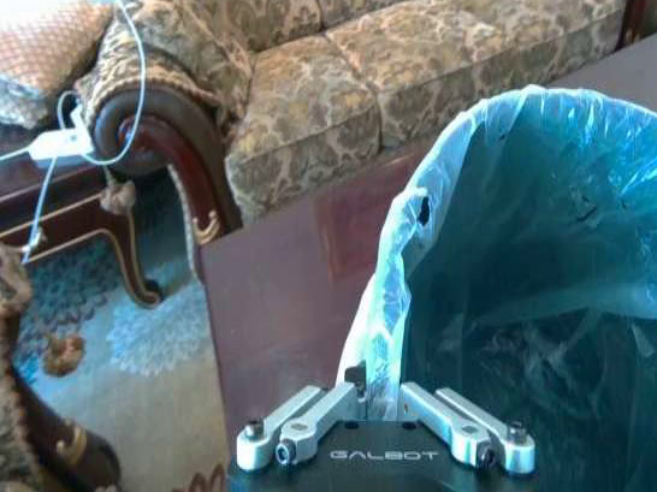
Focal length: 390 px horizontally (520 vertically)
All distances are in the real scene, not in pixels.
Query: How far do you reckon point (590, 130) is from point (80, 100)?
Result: About 4.3 ft
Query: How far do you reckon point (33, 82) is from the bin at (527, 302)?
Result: About 4.9 ft
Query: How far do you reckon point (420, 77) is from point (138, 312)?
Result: About 3.9 ft
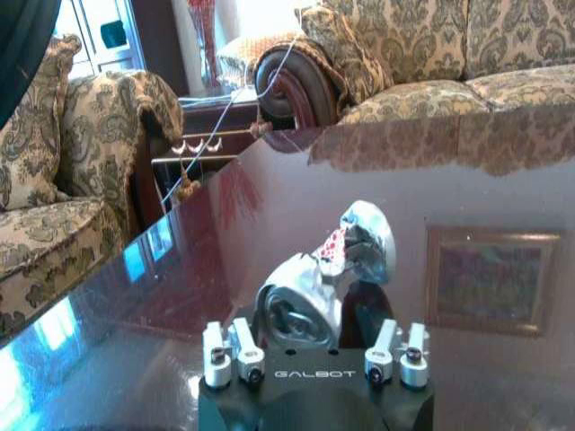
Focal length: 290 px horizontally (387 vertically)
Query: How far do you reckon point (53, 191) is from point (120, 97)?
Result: About 0.8 ft
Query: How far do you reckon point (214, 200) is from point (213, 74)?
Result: About 5.8 ft
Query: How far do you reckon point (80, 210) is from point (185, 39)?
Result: About 5.9 ft
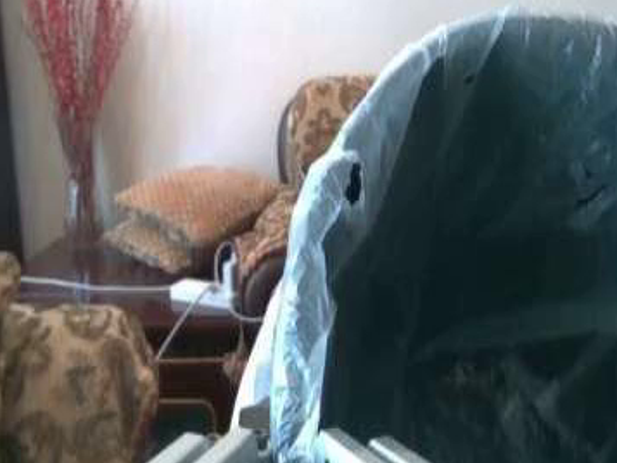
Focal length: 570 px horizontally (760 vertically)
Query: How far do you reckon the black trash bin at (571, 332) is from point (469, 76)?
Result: About 0.4 ft
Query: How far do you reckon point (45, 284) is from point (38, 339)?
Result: About 2.7 ft
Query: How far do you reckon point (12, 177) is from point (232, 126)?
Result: About 3.0 ft
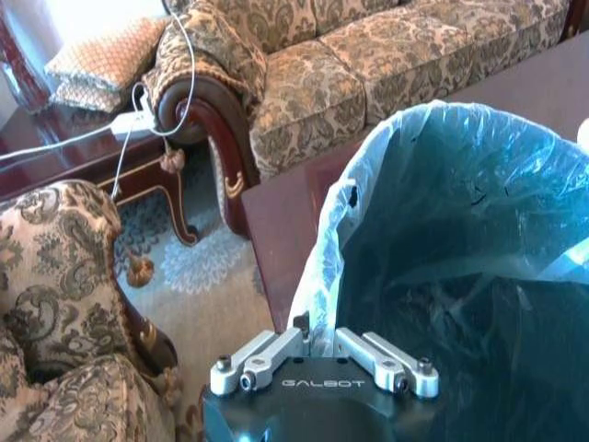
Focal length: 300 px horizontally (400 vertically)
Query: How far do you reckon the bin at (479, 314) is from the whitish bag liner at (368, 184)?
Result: About 0.5 ft
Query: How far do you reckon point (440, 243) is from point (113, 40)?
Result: About 5.2 ft
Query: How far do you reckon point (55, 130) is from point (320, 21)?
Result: About 4.5 ft
